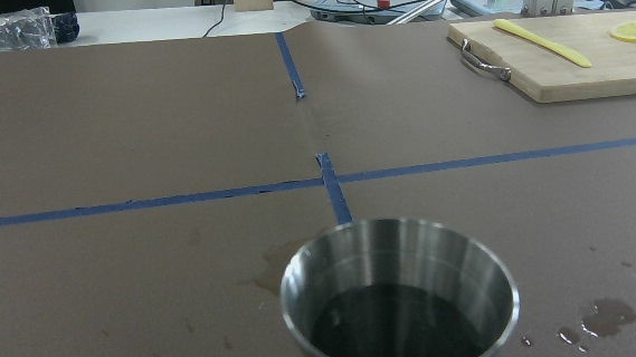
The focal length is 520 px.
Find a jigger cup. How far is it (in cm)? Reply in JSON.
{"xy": [398, 306], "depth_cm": 18.9}
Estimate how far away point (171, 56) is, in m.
0.623
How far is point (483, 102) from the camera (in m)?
0.490
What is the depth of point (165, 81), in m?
0.547
